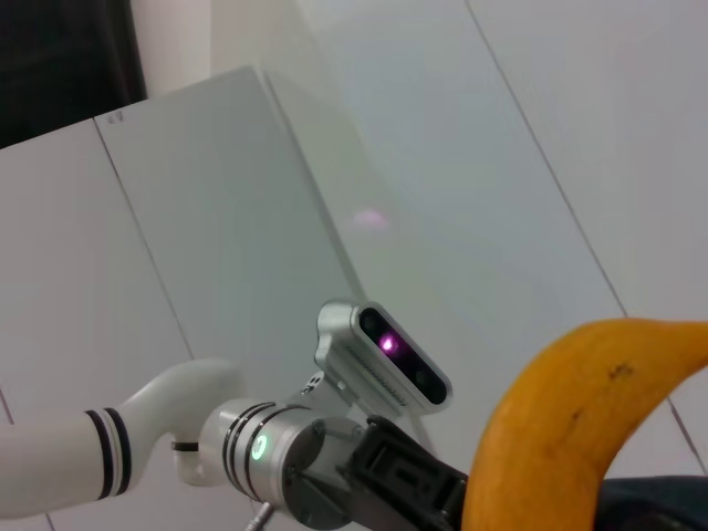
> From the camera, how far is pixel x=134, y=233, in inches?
About 54.4 in.
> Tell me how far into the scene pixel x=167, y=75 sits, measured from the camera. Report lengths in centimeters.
About 253.5 cm.
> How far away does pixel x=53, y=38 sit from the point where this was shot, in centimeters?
About 365.1 cm.
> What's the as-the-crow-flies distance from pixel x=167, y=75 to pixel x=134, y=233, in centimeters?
About 135.0 cm.
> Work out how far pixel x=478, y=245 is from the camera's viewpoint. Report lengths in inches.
About 30.3 in.
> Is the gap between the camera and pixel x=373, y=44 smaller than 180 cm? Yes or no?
Yes.
